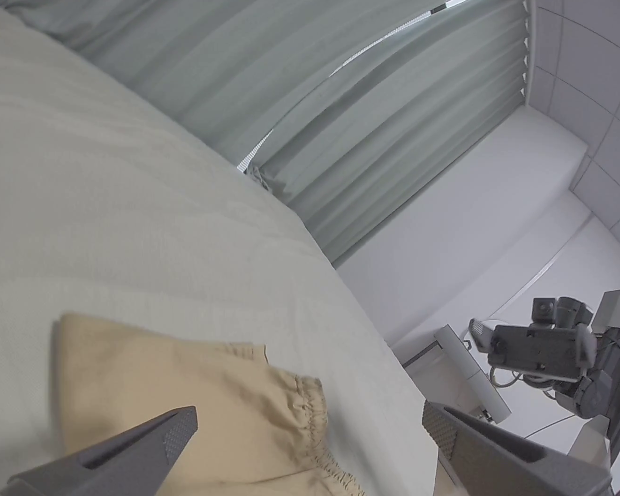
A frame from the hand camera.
What's the distance to the surface at (203, 152) from the camera position? Reply in plain English. Looks like 0.88 meters.
What's the distance to the surface at (457, 296) from the camera position? Reply in plain English. Looks like 2.09 meters.
What's the distance to the surface at (434, 228) from the camera position? Reply in plain English. Looks like 2.00 meters.
What's the distance to the surface at (500, 265) from the camera position? Reply in plain English. Looks like 2.08 meters.
What's the distance to the surface at (464, 193) from the camera position? Reply in plain English. Looks like 1.96 meters.
What's the distance to the surface at (242, 342) from the camera position? Reply in plain English. Looks like 0.28 meters.
What's the z-distance of the surface at (213, 292) from the camera? Reply in plain English. Approximately 0.32 meters.
